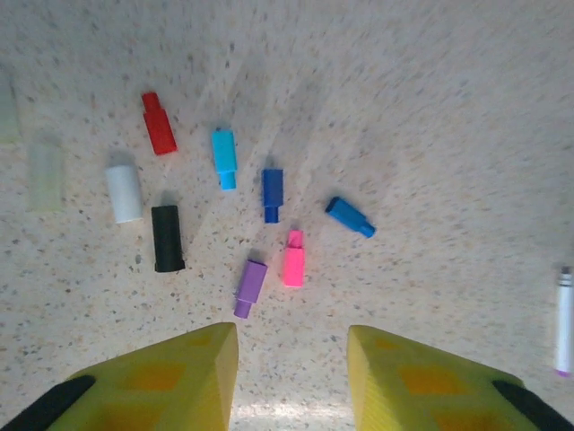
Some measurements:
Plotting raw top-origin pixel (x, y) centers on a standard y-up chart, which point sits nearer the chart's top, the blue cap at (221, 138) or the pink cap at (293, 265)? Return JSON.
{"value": "the pink cap"}
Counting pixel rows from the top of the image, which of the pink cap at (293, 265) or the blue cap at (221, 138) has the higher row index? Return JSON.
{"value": "the pink cap"}
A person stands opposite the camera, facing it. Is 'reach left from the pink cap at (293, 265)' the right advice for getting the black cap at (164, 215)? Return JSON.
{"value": "no"}
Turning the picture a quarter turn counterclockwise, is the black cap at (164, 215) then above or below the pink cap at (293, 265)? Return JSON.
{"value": "below"}
